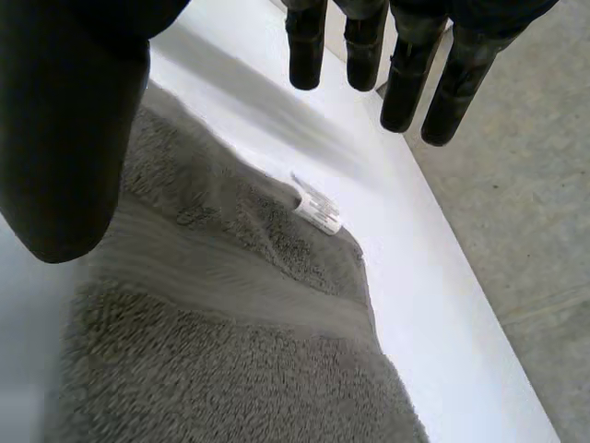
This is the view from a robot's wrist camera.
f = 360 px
- What's the spatial distance between the surface at (400, 377) and the surface at (495, 419)? (in centimeters) Tell me briefly.
- roughly 18.3cm
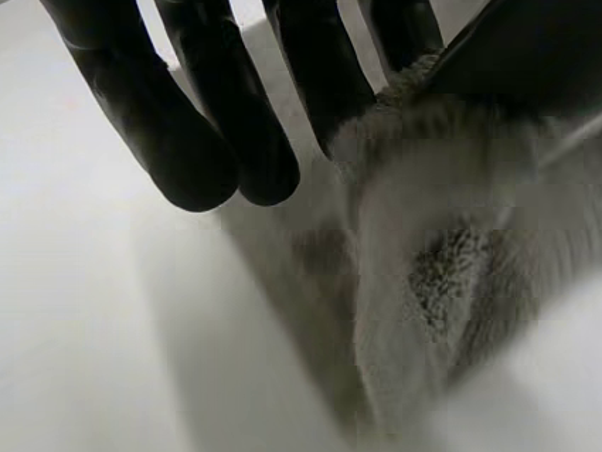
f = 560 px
- What's the spatial distance between the surface at (85, 128) and the surface at (55, 145)? (in centimeters) Tell me briefly.
- roughly 2.0cm
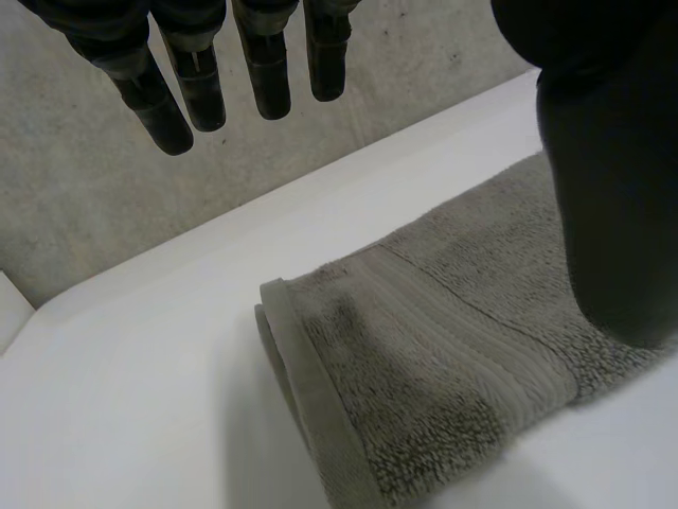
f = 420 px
- What's the spatial distance between the surface at (143, 290) and the surface at (284, 132)? (in centimeters) Tell me briefly.
- roughly 32.7cm
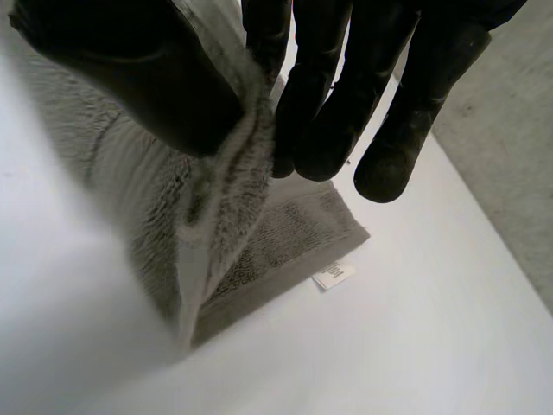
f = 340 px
- What's the spatial distance between the small white label at (333, 275) and the surface at (335, 271)? (in centimeters) Tell me briefly.
- roughly 0.7cm
